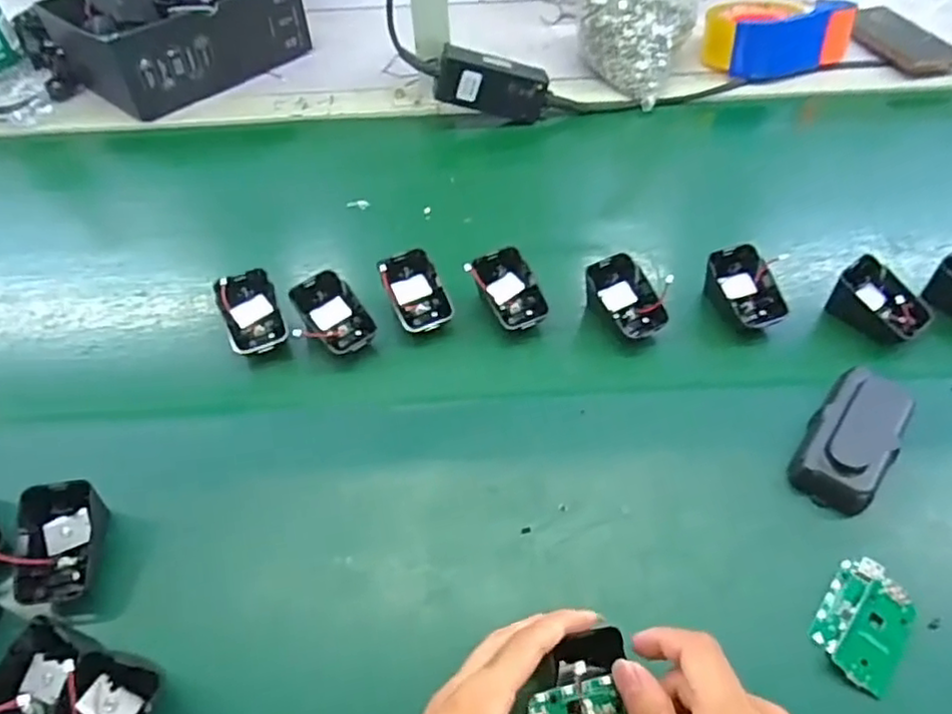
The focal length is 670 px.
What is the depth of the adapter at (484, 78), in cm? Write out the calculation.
Edge pixels: (438, 70), (546, 101)
Physical span ≈ 11.7 cm
Span in the image = sqrt((546 - 438)^2 + (101 - 70)^2) = 112 px
Depth = focal length * physical span / span in the image = 670 * 11.7 / 112 = 70.0 cm
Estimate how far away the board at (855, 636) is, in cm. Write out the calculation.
Edge pixels: (884, 568), (835, 666)
Physical span ≈ 6.3 cm
Span in the image = sqrt((884 - 835)^2 + (666 - 568)^2) = 110 px
Depth = focal length * physical span / span in the image = 670 * 6.3 / 110 = 38.4 cm
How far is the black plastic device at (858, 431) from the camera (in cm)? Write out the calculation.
Edge pixels: (889, 379), (818, 504)
Physical span ≈ 9.6 cm
Span in the image = sqrt((889 - 818)^2 + (504 - 379)^2) = 144 px
Depth = focal length * physical span / span in the image = 670 * 9.6 / 144 = 44.7 cm
